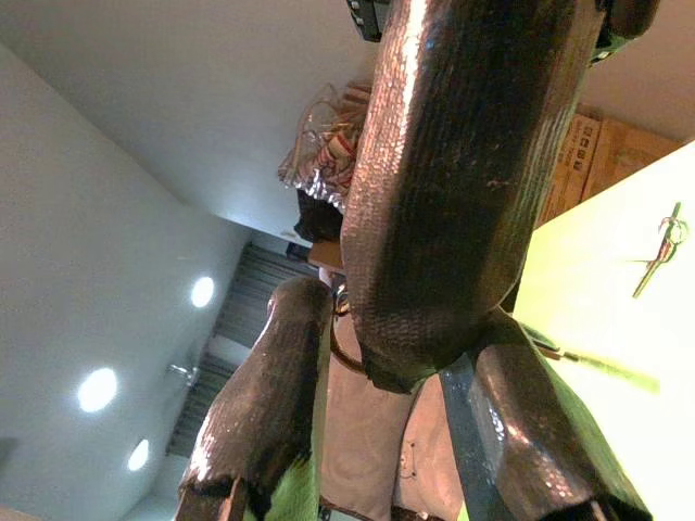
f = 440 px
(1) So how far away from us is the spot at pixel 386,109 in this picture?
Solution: 6.1cm.
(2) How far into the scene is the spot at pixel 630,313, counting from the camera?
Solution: 36.1cm.
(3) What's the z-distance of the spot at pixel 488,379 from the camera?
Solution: 6.4cm.
